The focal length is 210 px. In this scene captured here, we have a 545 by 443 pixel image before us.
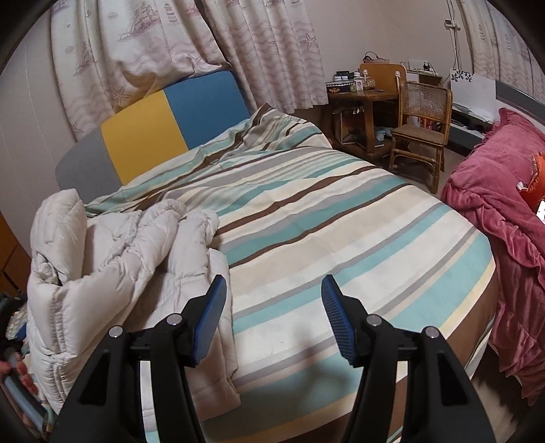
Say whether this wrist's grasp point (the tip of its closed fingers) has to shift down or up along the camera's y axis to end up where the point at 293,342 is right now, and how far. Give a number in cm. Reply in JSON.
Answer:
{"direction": "down", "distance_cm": 7.2}

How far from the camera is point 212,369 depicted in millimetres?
115

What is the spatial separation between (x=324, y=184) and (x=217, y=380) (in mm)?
335

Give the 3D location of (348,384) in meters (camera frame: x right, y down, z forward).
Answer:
(0.064, 0.133, 0.133)

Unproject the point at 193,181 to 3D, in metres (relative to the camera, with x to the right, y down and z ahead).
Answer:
(-0.188, -0.110, 0.466)

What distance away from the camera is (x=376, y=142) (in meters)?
1.33

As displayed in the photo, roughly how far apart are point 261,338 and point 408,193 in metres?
0.31

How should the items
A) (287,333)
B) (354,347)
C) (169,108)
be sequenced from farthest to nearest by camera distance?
1. (169,108)
2. (287,333)
3. (354,347)

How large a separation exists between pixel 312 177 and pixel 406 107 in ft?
4.44

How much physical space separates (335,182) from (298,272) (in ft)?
0.64

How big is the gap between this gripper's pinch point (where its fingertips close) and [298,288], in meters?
0.10

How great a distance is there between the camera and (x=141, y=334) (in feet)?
0.23

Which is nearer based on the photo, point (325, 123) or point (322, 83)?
point (322, 83)

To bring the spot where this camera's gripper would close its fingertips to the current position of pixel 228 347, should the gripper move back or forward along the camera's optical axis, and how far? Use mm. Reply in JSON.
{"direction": "forward", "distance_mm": 39}

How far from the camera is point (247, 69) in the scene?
918 mm

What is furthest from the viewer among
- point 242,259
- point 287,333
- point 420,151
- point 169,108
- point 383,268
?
point 420,151

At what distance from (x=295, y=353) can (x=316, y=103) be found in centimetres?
149.1

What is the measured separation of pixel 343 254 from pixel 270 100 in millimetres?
1145

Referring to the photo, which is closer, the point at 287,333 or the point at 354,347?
the point at 354,347

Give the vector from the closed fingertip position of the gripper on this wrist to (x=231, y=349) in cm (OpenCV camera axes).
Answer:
(-4.0, 7.6, 4.0)

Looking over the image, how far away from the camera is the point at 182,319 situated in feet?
0.25

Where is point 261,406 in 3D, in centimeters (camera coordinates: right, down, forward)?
(-1.0, 15.5, 13.3)

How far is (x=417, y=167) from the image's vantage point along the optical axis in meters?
1.23

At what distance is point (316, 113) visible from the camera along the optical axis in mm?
1427

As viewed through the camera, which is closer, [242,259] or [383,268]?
[383,268]

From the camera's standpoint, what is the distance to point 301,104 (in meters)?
1.21

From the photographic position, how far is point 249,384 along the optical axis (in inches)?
5.96
